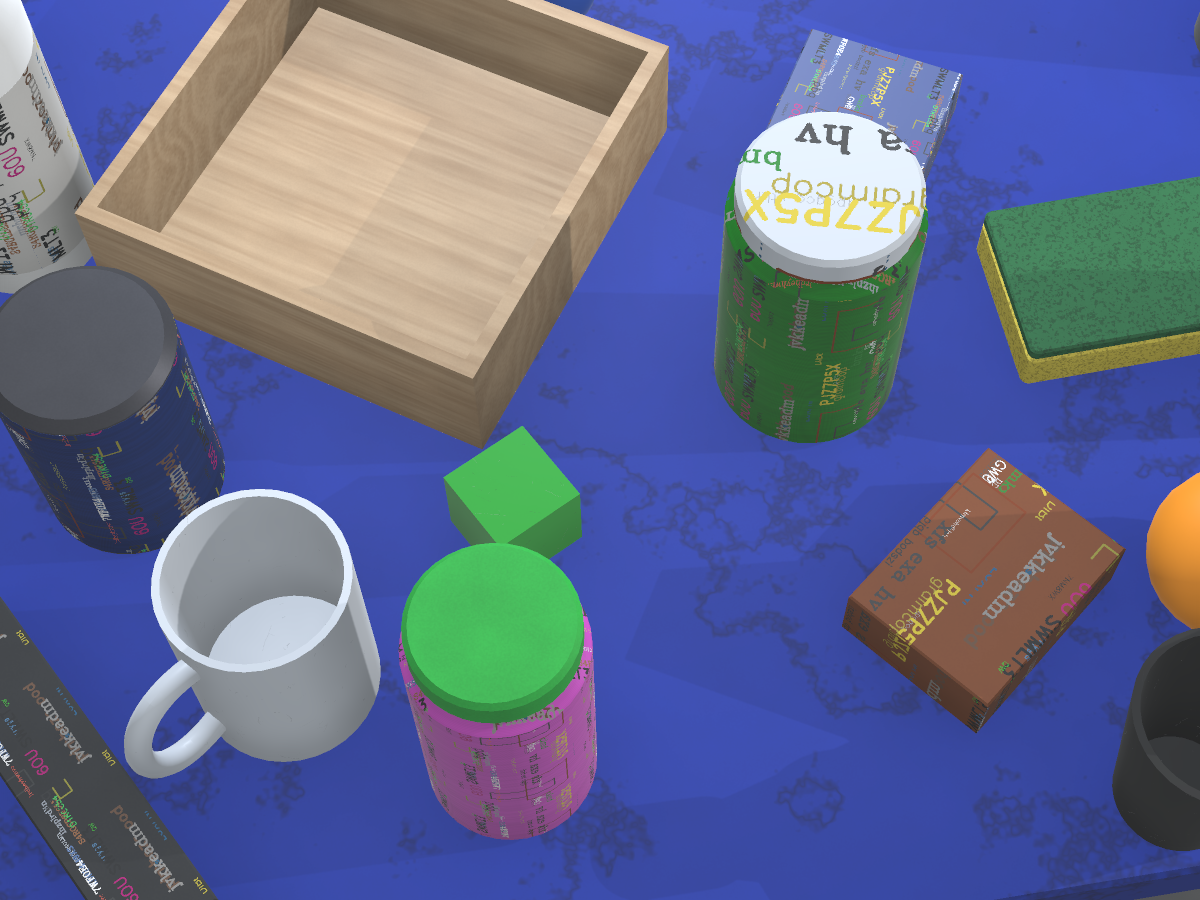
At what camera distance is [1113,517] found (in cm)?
83.2

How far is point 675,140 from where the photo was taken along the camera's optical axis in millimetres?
927

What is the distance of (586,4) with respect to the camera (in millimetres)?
934

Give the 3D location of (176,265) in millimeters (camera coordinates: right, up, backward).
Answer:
(-176, 77, -837)

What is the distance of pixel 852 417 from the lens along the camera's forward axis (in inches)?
32.79

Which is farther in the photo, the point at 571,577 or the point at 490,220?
the point at 490,220

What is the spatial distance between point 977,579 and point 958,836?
0.099 m

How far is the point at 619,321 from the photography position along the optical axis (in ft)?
2.889

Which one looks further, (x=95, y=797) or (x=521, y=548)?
(x=95, y=797)

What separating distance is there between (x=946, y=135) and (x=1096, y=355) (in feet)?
0.456

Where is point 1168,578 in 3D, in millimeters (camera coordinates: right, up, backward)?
(219, -50, -776)

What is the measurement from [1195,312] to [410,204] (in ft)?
1.135

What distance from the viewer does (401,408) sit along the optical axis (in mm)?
854

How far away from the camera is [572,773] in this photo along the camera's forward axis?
0.731m

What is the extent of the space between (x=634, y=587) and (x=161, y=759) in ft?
0.659

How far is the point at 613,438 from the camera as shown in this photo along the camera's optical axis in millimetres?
853

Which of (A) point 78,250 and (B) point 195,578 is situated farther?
(A) point 78,250
